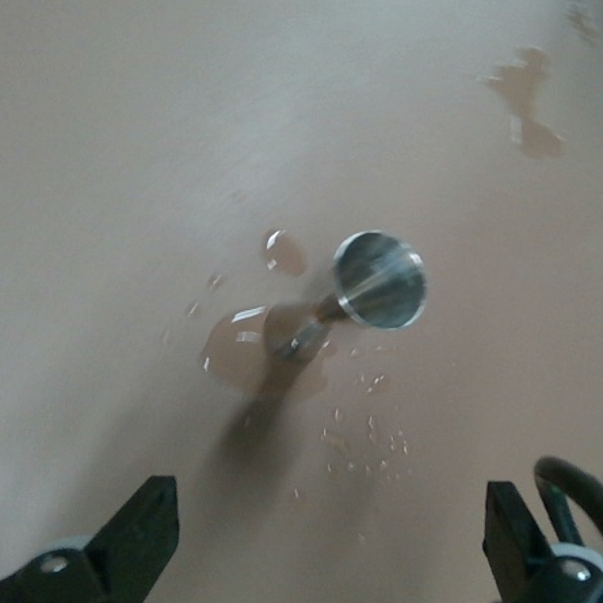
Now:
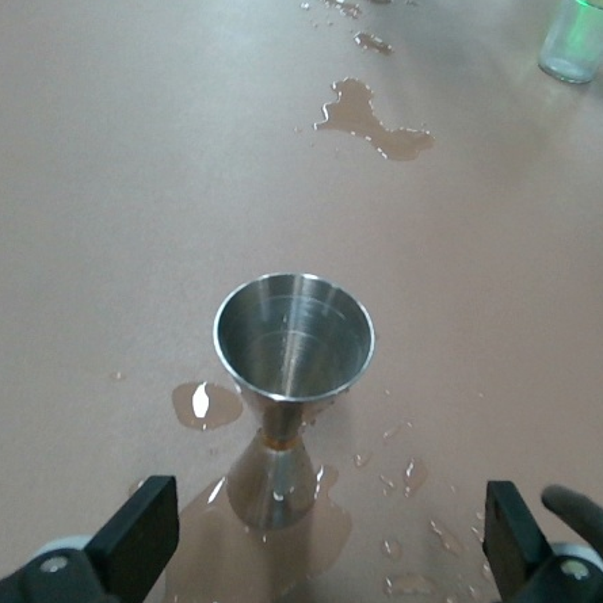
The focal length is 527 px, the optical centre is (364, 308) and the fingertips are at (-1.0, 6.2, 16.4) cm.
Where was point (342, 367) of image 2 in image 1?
[389, 314]
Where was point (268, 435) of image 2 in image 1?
[318, 310]
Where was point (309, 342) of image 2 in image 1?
[382, 287]
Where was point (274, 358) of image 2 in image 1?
[356, 275]
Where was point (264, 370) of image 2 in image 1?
[347, 277]
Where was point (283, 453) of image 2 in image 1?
[319, 324]
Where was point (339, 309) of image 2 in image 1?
[413, 281]
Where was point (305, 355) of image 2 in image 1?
[374, 291]
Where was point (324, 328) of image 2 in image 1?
[396, 287]
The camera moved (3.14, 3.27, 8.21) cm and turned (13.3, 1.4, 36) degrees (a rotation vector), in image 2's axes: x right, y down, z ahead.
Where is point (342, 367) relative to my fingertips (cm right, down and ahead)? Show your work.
Same point in image 1: (389, 314)
Lens distortion: small
Corrected for the turn = (389, 314) rotated by (-13.3, -1.4, -36) degrees = (414, 418)
Parallax in x = 414 - 342 = 72 px
Pixels from centre = 414 - 364 = 50 px
Depth = (focal length * move right - pixels from centre * move ahead) / parallax = (527 * 3.14 - 50 * 8.21) / 72 = (1654.78 - 410.5) / 72 = 1244.28 / 72 = 17.3 cm
Right of the camera = (x - centre x) * depth / focal length = (342 - 364) * 17.3 / 527 = -0.7 cm
Down from the camera = (y - centre y) * depth / focal length = (367 - 308) * 17.3 / 527 = 1.9 cm
From the fingertips = (right, down, depth) - fingertips = (-0.7, 1.9, 17.3) - (-1.0, 6.2, 16.4) = (0.3, -4.3, 0.9) cm
Is that point where the fingertips would close? no
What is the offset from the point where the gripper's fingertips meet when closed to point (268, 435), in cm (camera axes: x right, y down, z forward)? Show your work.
Same point in image 1: (318, 310)
Lens distortion: small
Corrected for the turn = (318, 310) rotated by (-13.3, -1.4, -36) degrees = (353, 459)
Parallax in x = 353 - 268 = 85 px
Pixels from centre = 353 - 364 = -11 px
Depth = (focal length * move right - pixels from centre * move ahead) / parallax = (527 * 3.14 - (-11) * 8.21) / 85 = (1654.78 - (-90.31)) / 85 = 1745.09 / 85 = 20.5 cm
Right of the camera = (x - centre x) * depth / focal length = (268 - 364) * 20.5 / 527 = -3.7 cm
Down from the camera = (y - centre y) * depth / focal length = (435 - 308) * 20.5 / 527 = 4.9 cm
From the fingertips = (right, down, depth) - fingertips = (-3.7, 4.9, 20.5) - (-1.0, 6.2, 16.4) = (-2.7, -1.3, 4.1) cm
Is that point where the fingertips would close? no
